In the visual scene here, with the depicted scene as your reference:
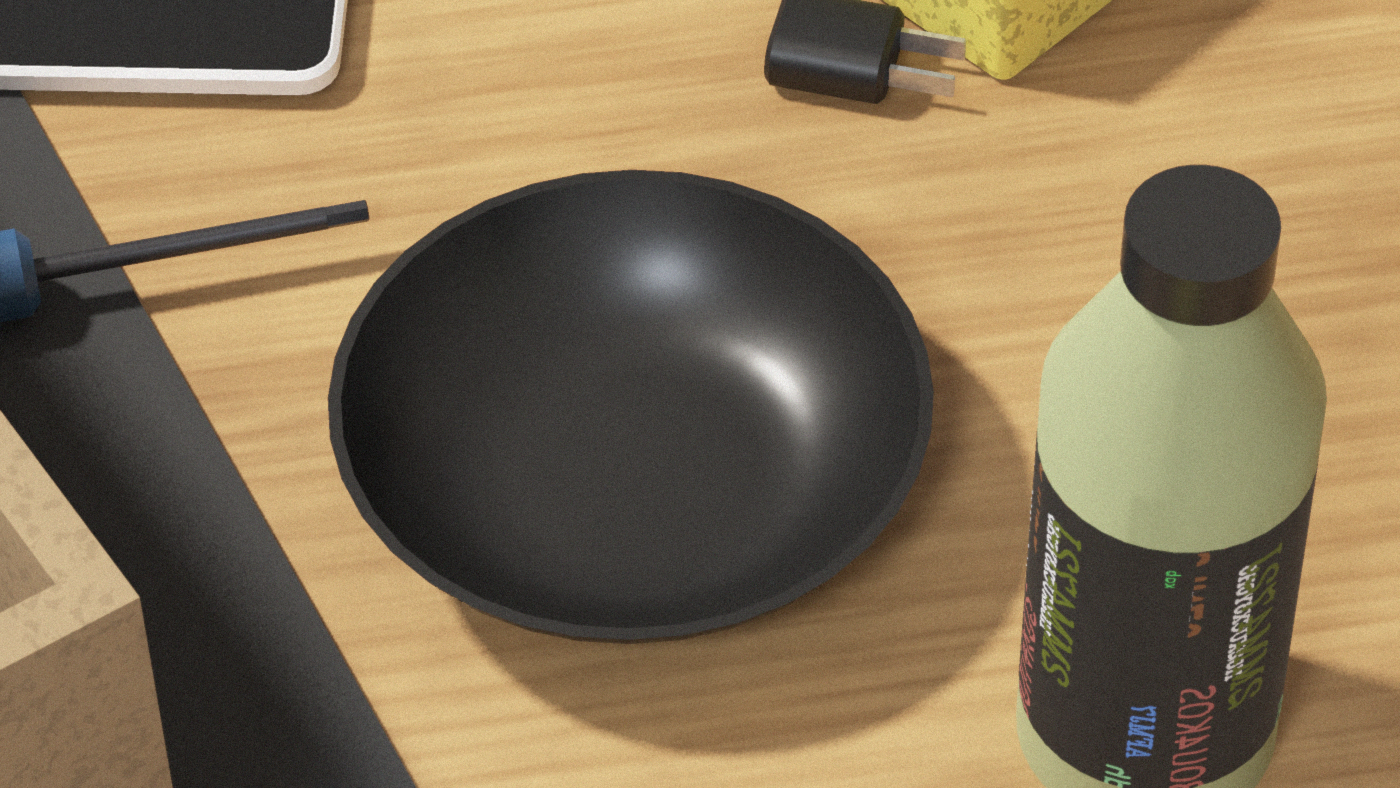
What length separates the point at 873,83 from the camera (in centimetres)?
111.6

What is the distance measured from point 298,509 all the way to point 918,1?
209 millimetres

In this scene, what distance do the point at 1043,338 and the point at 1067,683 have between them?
13.7 cm

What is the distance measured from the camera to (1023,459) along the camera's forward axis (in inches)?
41.57

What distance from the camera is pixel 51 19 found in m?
1.133

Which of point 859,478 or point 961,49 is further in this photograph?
point 961,49

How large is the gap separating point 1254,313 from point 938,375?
19.0cm

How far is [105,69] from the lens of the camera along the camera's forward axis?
44.19 inches

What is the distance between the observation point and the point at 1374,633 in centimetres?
102.4

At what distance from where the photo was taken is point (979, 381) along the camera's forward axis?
1.071 metres

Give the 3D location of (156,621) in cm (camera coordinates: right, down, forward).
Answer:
(-12.1, 5.1, 102.6)

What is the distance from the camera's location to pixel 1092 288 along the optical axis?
1088mm

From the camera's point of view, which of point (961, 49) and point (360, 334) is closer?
point (360, 334)

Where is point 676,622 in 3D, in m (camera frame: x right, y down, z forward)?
(-0.005, 0.050, 1.011)

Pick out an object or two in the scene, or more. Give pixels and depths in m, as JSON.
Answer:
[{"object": "bowl", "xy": [630, 405], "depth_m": 1.062}]

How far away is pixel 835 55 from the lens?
1.117 metres

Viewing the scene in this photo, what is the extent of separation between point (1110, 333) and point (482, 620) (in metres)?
0.193
